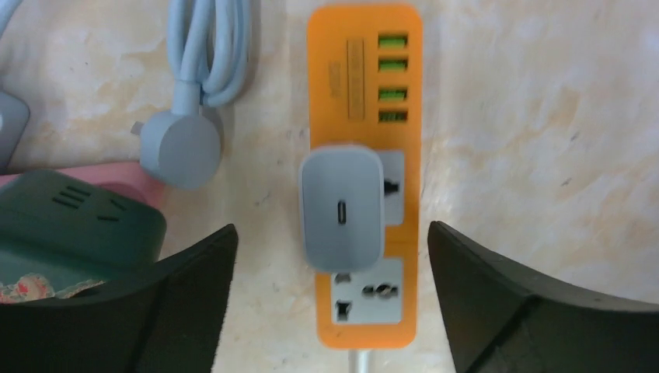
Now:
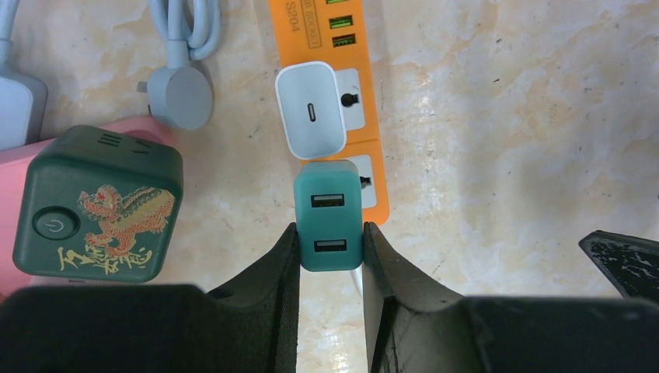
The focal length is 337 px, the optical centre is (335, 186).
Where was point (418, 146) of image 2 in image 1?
hidden
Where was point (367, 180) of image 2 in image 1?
[394, 290]
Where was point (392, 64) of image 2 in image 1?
[443, 145]
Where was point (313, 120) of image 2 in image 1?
[342, 222]
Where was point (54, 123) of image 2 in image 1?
[29, 153]
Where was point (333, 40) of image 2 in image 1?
[380, 114]
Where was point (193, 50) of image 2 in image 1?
[206, 95]
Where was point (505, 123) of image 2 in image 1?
[570, 234]
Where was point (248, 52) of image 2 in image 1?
[272, 106]
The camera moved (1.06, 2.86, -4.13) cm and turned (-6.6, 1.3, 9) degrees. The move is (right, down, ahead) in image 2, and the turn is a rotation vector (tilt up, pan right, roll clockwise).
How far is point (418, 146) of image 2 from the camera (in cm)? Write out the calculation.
In image 1: hidden, so can't triangulate
Depth ≈ 23.3 cm
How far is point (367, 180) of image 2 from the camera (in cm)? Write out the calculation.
In image 1: (394, 290)
Lens distortion: small
With the camera's turn undone = (394, 290) rotated by (6.6, -1.3, -9) degrees = (397, 239)
Parallax in y = 239 − 180 = 59 px
Pixels from centre = 239 − 186 = 53 px
Depth = (focal length × move down − pixels from centre × move ahead) ÷ parallax = (337 × 2.86 − 53 × (-4.13)) ÷ 59 = (963.82 − (-218.89)) ÷ 59 = 1182.71 ÷ 59 = 20.0 cm
